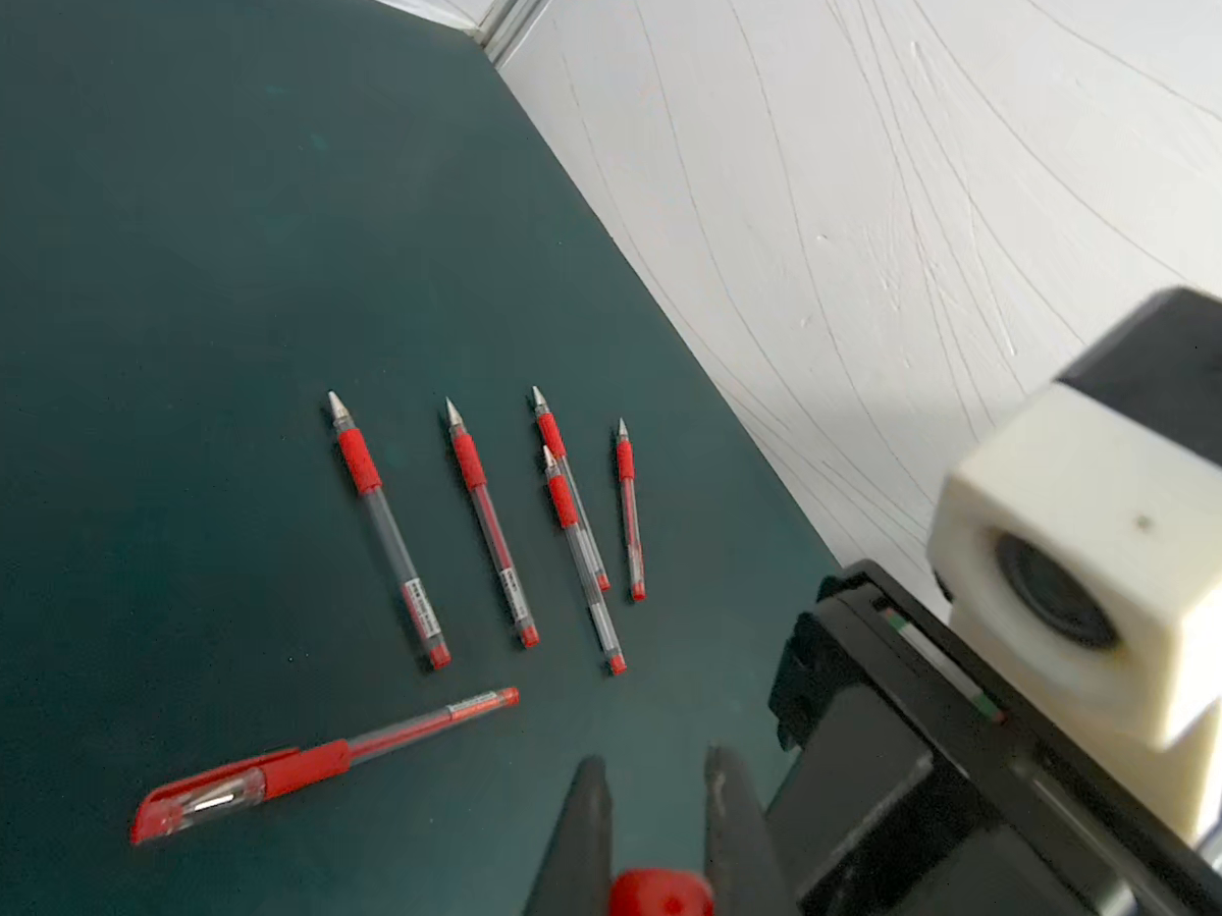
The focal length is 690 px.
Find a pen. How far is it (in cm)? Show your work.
Location: (355, 453)
Endpoints: (330, 392), (444, 666)
Size in the image = √((444 − 330)² + (666 − 392)²) = 297 px
True size ≈ 13.3 cm
Depth = focal length × true size / size in the image = 690 × 13.3 / 297 = 30.9 cm
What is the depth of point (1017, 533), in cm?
9.5
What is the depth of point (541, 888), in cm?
7.1
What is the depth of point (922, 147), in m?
0.601
